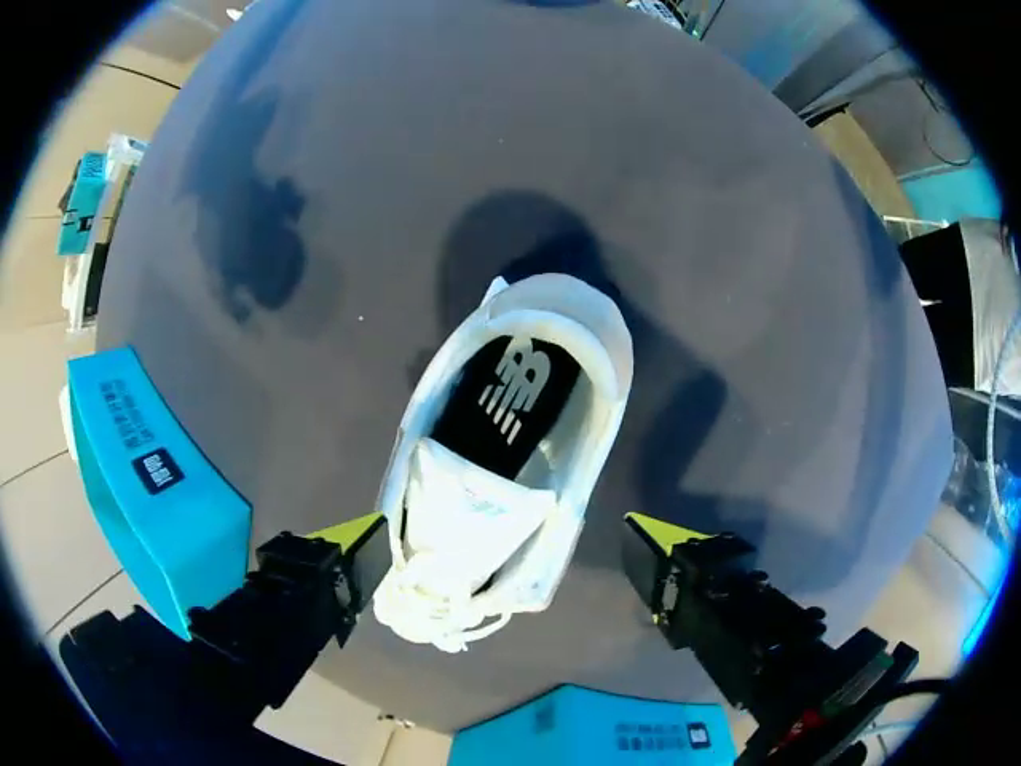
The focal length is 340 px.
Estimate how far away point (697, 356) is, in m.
0.205
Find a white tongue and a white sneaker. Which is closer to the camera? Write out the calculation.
White tongue: at (473, 517), depth ≈ 13.6 cm
White sneaker: at (516, 410), depth ≈ 18.2 cm
Compare the depths: 13.6 < 18.2
Answer: white tongue
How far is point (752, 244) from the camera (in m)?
0.184
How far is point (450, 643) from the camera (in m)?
0.153
